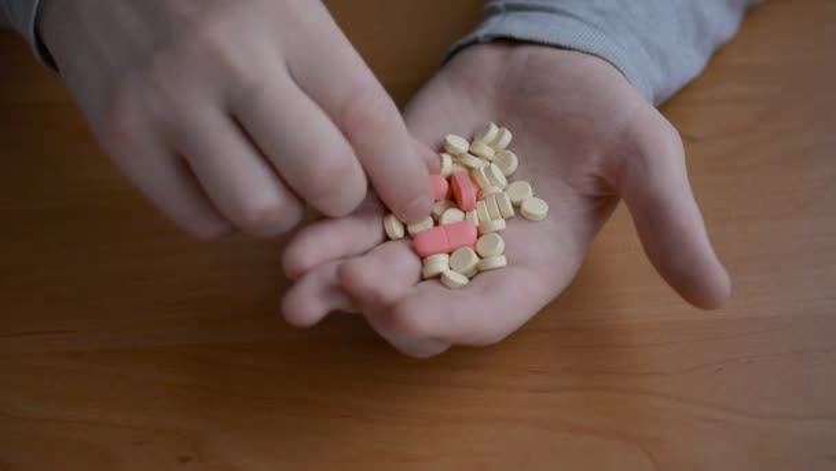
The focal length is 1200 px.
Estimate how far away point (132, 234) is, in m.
0.391
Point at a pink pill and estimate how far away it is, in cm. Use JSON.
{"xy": [444, 238], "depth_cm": 35.8}
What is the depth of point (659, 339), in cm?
35.7
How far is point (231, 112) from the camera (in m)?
0.326
